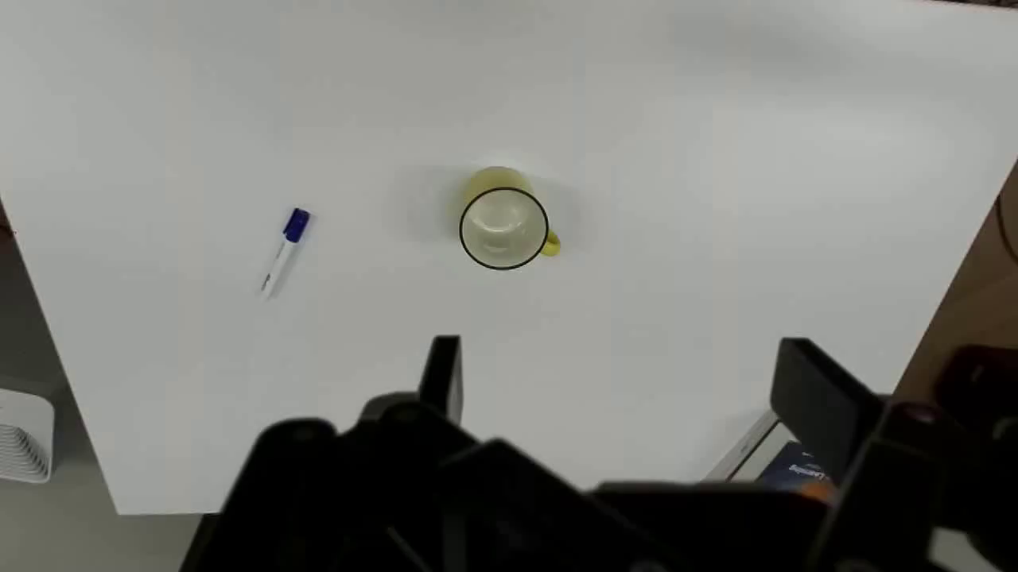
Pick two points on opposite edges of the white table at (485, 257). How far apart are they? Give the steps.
Physical span ≈ 121.5 cm
Opposite edges: (23, 257), (962, 257)
Apparent span = 962 − 23 = 939 px
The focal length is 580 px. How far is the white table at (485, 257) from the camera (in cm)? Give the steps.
Depth = focal length × physical span / apparent span = 580 × 121.5 / 939 = 75.0 cm
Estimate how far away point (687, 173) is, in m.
0.714
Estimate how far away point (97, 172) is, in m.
0.639
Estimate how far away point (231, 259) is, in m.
0.709
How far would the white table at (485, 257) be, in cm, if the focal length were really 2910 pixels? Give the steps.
Depth = focal length × physical span / apparent span = 2910 × 121.5 / 939 = 376.5 cm
